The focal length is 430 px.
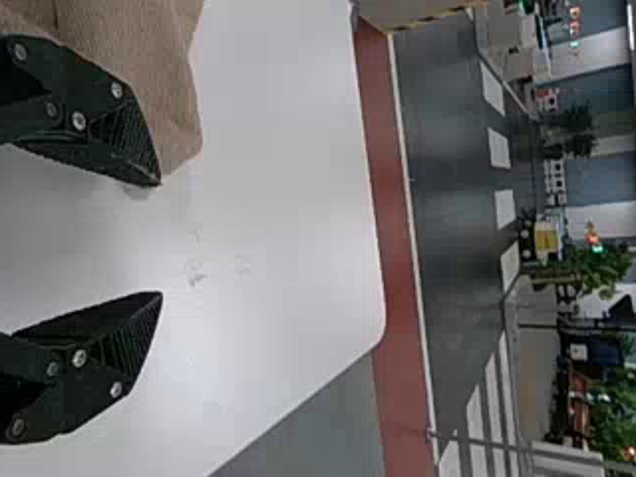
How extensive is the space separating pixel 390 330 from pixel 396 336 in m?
0.107

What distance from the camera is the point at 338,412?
80.01 inches

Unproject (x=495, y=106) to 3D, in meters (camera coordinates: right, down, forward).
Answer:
(2.898, -2.155, 7.032)

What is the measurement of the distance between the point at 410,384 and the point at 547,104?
40.036 ft

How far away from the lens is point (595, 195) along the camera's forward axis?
12.437 m

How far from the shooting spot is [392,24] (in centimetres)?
275.4

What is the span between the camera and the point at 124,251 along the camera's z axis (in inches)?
10.48

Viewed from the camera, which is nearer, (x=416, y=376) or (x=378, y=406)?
(x=378, y=406)

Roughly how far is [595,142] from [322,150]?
14249 mm

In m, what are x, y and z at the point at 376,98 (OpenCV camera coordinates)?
(0.369, -0.885, 2.725)

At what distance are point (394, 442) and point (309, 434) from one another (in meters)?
1.006

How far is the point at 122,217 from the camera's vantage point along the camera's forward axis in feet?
0.876

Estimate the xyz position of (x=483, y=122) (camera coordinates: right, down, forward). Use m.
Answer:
(2.310, -1.620, 6.015)

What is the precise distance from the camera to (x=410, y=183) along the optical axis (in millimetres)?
3164

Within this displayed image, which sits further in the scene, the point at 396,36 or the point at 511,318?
the point at 511,318

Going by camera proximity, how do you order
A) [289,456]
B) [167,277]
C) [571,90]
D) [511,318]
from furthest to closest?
[571,90], [511,318], [289,456], [167,277]

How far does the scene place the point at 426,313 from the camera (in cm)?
328.2

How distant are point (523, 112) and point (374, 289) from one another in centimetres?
1146.8

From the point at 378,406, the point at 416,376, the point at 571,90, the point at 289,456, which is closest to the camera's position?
the point at 289,456

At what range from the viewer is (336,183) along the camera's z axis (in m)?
0.500

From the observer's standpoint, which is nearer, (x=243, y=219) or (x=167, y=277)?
(x=167, y=277)

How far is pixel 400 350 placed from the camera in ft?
9.090

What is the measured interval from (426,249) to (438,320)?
60.2 cm
